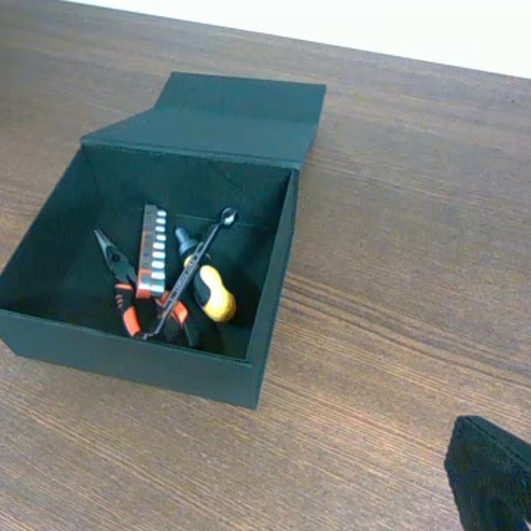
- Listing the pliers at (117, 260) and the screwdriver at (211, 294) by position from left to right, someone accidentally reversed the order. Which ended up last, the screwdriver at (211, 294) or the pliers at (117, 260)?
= the pliers
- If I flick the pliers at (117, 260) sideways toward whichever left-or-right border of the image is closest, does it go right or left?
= left
